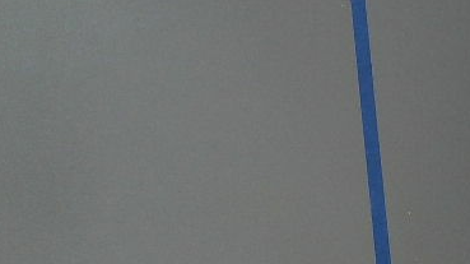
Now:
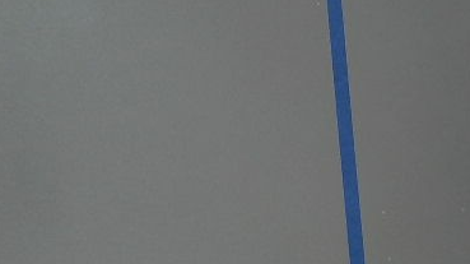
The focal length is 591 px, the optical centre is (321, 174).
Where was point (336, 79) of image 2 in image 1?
[361, 81]
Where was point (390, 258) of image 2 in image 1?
[416, 258]
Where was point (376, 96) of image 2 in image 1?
[401, 97]
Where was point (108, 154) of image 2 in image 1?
[138, 157]
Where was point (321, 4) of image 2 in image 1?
[345, 6]
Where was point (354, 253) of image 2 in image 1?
[380, 253]
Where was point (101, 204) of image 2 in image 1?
[130, 206]
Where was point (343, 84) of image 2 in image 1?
[367, 86]
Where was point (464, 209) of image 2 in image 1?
out of view
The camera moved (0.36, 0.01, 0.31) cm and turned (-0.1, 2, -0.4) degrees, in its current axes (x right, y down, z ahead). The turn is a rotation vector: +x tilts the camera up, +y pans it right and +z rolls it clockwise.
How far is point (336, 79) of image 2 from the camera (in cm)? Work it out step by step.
Same point in image 1: (361, 81)
Lens distortion: small
With the camera's turn undone = (361, 81) rotated by (0.1, -2, 0.4) degrees = (341, 80)
Parallax in x = 341 - 336 = 5 px, too small to triangulate
Depth ≈ 40.6 cm
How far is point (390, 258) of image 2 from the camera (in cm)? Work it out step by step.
Same point in image 1: (416, 258)
Lens distortion: small
With the camera's turn undone = (416, 258) rotated by (0.1, -2, 0.4) degrees = (394, 257)
Parallax in x = 394 - 390 = 4 px, too small to triangulate
Depth ≈ 39.8 cm
